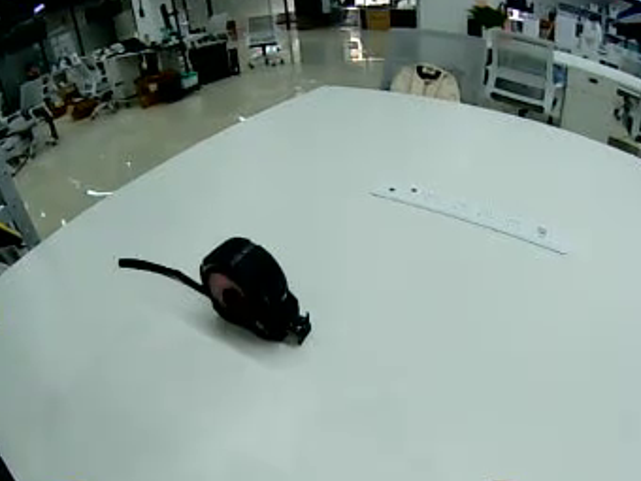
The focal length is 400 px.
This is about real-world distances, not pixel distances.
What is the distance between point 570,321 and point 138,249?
1.791ft

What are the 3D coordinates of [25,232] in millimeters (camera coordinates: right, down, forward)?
(-784, -53, 861)

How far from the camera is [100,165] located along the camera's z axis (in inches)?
118.03

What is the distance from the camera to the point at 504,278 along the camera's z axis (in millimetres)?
422

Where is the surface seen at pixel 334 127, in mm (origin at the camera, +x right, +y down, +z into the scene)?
(32, -247, 845)

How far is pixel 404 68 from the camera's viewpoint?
1.610m

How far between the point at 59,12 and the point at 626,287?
7045mm

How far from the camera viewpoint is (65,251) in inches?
20.97

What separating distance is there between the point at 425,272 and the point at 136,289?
0.339m

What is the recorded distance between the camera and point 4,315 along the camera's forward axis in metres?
0.421

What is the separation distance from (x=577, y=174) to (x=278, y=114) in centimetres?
69.7

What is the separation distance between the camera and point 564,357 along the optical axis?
1.065 feet

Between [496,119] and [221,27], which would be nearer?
[496,119]

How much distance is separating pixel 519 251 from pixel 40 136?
5.141 m

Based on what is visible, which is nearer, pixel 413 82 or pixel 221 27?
pixel 413 82

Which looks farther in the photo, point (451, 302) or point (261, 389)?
point (451, 302)

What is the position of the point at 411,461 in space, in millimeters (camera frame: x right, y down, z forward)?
(71, 161, 259)

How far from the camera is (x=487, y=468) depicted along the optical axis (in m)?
0.246

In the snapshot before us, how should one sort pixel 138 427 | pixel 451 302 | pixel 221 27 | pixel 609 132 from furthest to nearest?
1. pixel 221 27
2. pixel 609 132
3. pixel 451 302
4. pixel 138 427

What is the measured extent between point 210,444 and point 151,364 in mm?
112

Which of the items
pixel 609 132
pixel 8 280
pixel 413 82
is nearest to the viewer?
pixel 8 280

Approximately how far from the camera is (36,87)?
3713 millimetres

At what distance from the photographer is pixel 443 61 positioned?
1.529m
